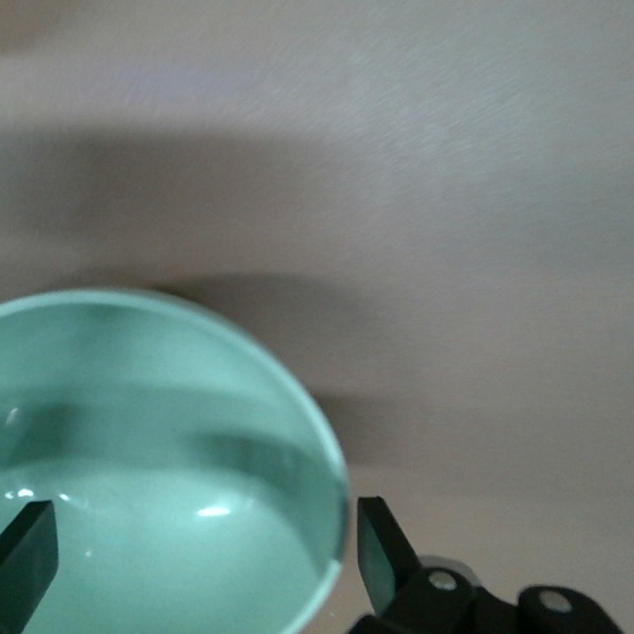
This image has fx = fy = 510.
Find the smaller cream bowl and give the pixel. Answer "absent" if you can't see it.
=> absent
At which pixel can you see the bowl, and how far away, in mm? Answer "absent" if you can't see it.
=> (101,437), 189 mm
